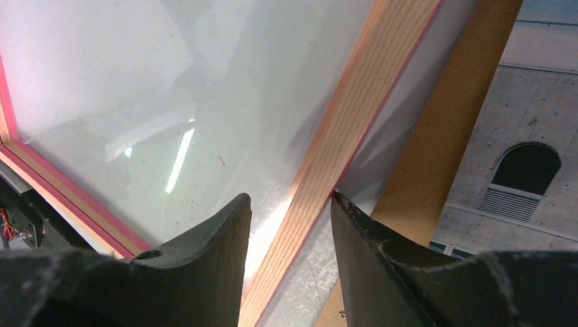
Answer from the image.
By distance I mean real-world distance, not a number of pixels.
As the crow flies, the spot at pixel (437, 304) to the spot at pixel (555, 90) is 8.3 cm.
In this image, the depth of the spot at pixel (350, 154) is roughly 12.7 cm.
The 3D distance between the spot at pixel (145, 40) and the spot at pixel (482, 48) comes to 16.5 cm.
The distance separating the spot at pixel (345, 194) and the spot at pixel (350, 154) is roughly 2.4 cm.
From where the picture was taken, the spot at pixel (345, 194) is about 14.2 cm away.
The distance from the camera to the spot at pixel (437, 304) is 4.8 cm.
